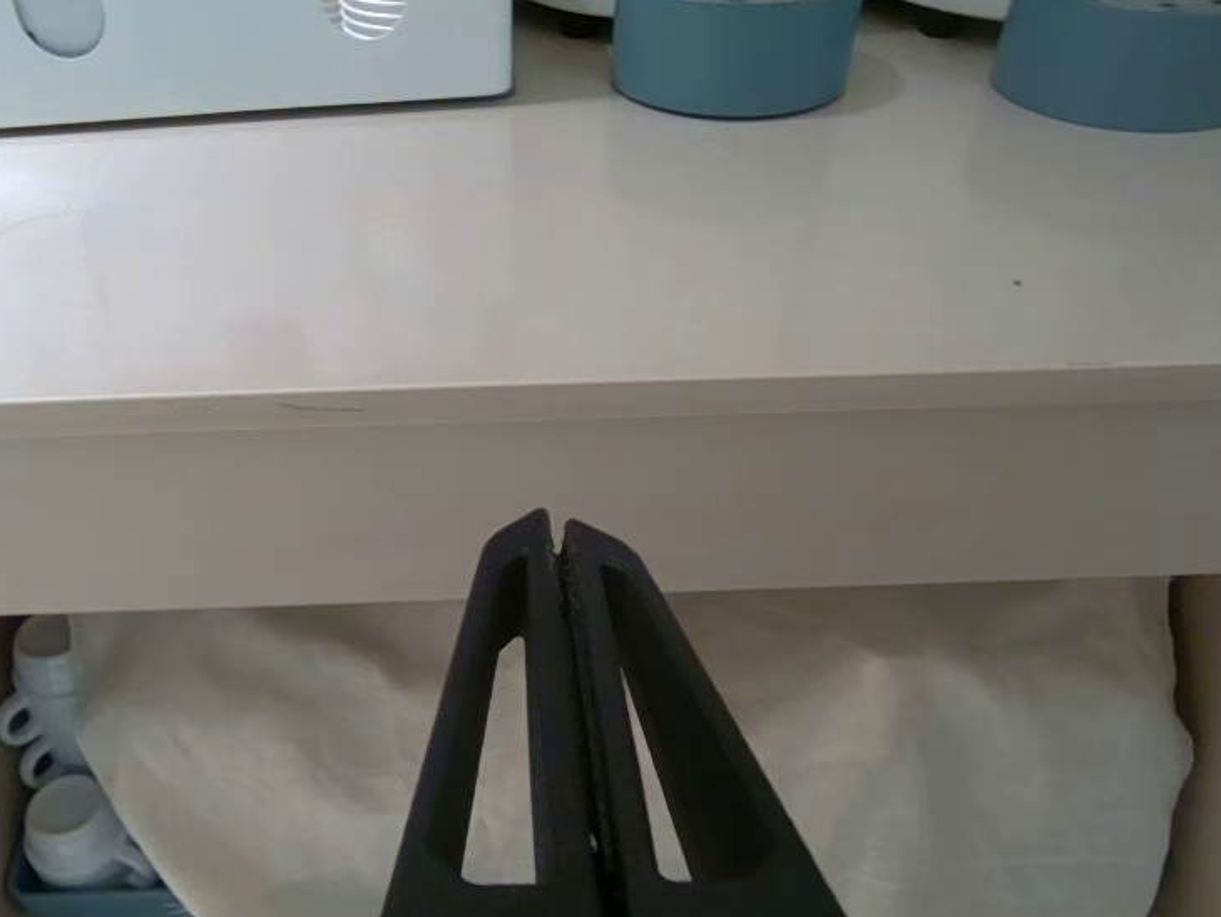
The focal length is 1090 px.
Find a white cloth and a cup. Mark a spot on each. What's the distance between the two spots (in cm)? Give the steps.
White cloth: pixel (955, 715), depth ≈ 64.5 cm
Cup: pixel (79, 844), depth ≈ 73.0 cm
Offset across the image ≈ 55.8 cm
Depth offset = 73.0 - 64.5 = 8.5 cm
Total distance = sqrt(offset across the image^2 + depth offset^2) = sqrt(55.8^2 + 8.5^2) = 56.4 cm
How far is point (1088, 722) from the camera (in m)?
0.666
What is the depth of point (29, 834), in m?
0.733
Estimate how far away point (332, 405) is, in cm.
36.2
